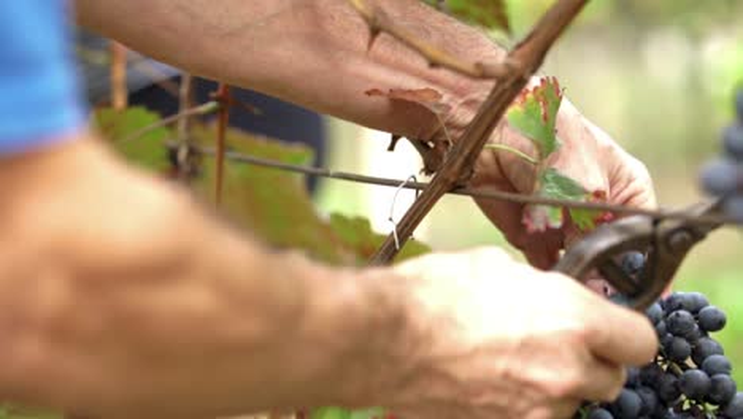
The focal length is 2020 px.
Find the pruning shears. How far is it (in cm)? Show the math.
Location: (642, 240)
Edges: (561, 272), (721, 224)
Apparent span = sqrt((721 - 561)^2 + (272 - 224)^2) = 167 px
Actual span: about 9.5 cm
Depth = focal length * actual span / apparent span = 2020 * 9.5 / 167 = 114.9 cm
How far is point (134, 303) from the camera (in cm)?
91.3
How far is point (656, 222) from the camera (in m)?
1.142
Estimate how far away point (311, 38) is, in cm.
144.0
